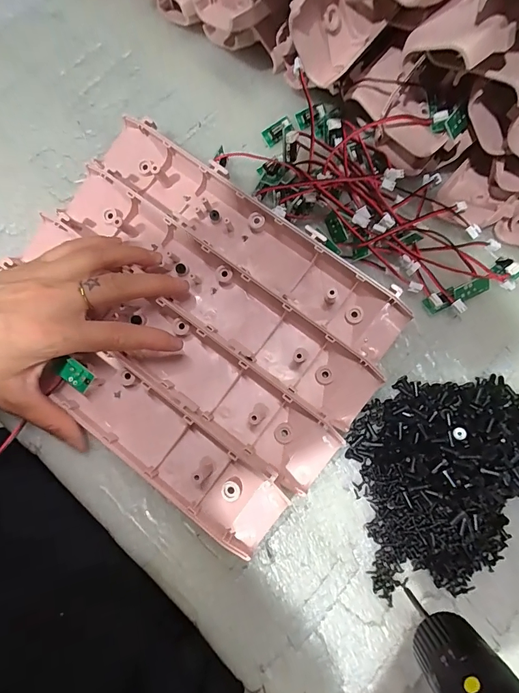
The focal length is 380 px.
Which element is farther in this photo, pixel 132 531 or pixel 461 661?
pixel 132 531

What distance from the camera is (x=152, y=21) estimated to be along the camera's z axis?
390 millimetres

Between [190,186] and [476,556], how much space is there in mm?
339

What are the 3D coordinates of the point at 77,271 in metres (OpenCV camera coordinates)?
(-0.118, -0.048, 0.249)

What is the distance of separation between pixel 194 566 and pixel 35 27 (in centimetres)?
51.1

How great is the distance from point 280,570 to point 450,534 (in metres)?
0.110

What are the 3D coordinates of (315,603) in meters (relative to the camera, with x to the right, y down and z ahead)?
(0.036, 0.163, 0.244)

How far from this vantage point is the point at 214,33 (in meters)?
0.364

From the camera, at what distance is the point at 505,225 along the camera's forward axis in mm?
308

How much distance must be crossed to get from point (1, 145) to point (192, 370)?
10.19 inches

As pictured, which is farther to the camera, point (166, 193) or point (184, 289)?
point (166, 193)

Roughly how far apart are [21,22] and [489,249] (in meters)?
0.503

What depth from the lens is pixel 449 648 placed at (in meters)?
0.175

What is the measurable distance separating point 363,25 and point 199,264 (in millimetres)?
204

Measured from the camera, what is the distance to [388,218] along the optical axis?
0.924 feet

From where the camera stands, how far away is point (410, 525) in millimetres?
248

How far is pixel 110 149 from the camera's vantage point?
327mm

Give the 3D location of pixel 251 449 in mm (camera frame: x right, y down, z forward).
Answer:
(-5, 70, 260)

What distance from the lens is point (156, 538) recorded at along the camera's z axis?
9.98 inches

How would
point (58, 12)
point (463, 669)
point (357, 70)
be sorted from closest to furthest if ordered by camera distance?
point (463, 669)
point (357, 70)
point (58, 12)

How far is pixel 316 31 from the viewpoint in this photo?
0.799ft

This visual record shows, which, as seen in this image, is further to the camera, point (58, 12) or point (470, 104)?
point (58, 12)

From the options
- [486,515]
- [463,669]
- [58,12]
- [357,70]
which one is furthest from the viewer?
[58,12]
